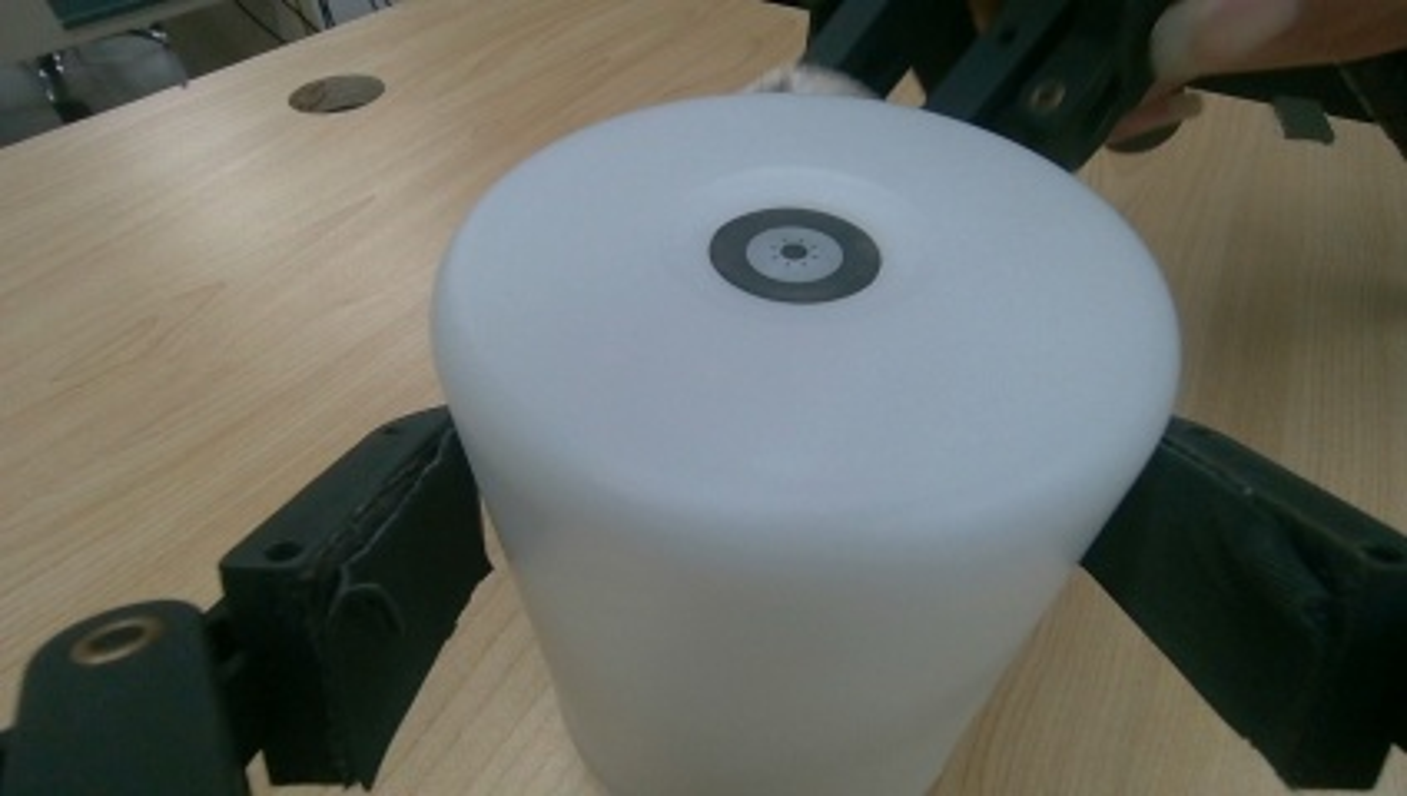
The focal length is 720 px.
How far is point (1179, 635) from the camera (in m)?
0.074
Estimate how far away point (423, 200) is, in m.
0.313
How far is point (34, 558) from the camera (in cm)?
19.1
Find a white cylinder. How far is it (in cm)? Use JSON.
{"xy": [808, 323], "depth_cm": 6.5}
